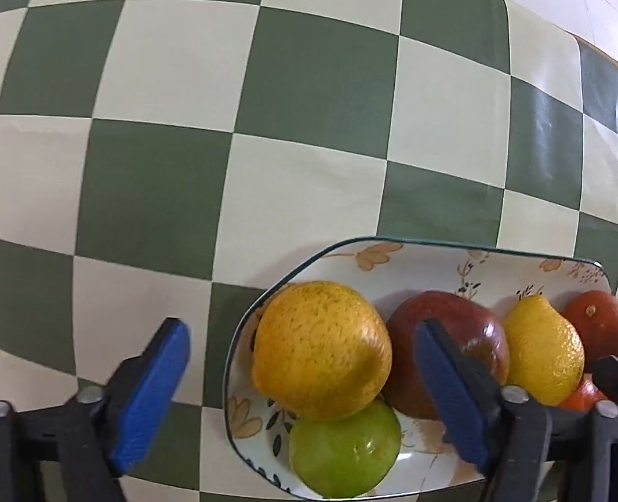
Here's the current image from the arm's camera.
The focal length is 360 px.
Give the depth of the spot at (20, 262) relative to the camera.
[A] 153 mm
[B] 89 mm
A
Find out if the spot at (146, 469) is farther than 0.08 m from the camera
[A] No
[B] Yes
B
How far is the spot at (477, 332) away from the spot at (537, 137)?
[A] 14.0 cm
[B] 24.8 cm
A
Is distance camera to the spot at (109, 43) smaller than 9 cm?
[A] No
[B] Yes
A
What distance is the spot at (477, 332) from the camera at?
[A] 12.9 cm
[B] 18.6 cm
A
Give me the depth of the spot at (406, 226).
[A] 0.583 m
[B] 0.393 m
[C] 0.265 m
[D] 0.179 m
D
